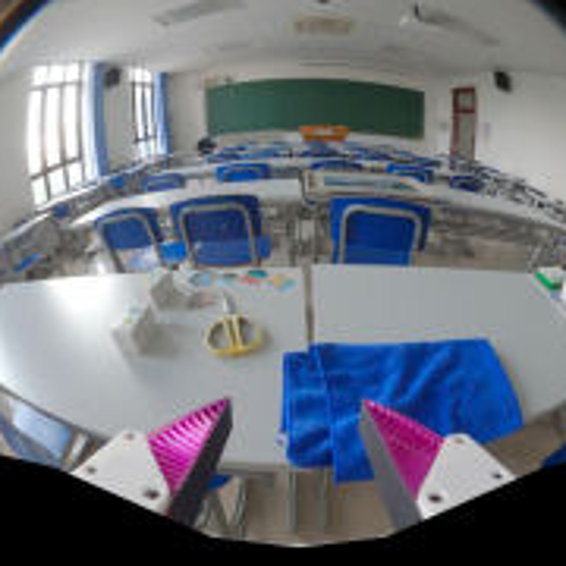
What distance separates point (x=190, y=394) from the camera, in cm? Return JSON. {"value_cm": 30.8}
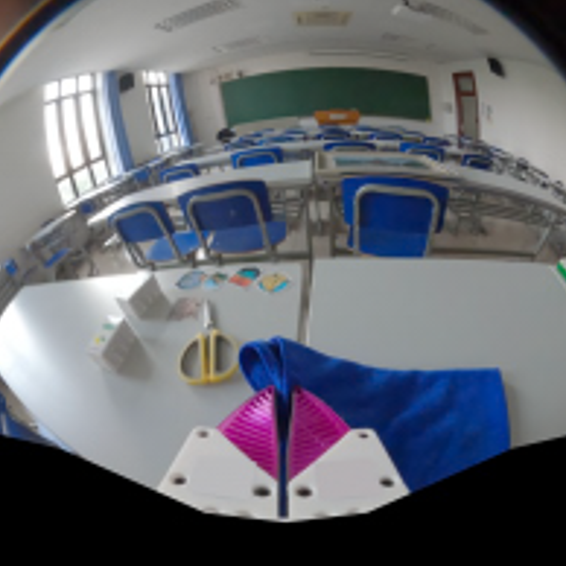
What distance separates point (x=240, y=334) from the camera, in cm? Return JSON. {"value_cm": 33.5}
